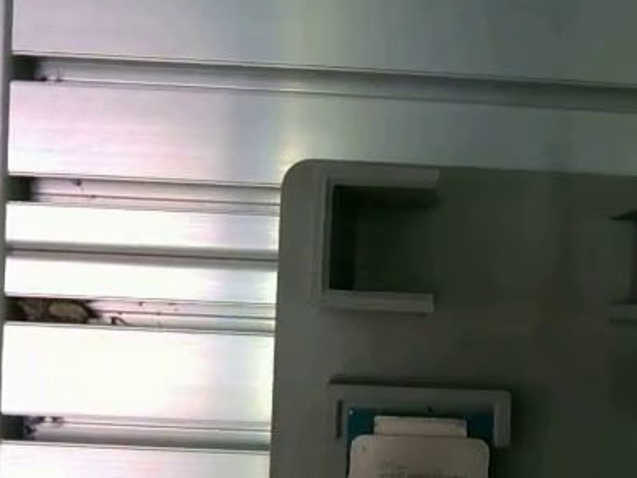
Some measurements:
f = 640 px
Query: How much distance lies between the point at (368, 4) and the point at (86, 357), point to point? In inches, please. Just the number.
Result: 6
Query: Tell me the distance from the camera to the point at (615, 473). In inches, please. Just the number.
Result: 8
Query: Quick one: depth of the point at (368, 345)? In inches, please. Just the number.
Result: 8
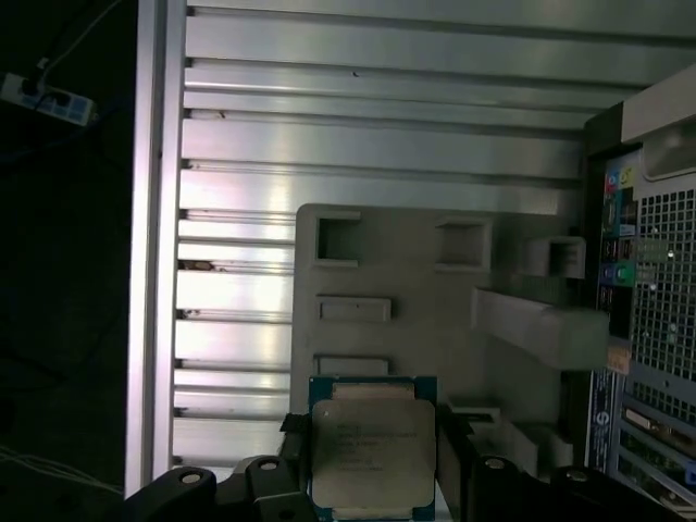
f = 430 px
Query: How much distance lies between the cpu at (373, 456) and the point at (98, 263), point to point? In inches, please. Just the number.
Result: 47
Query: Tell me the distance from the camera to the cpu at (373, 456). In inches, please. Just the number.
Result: 6
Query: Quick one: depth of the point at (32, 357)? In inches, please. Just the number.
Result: 45
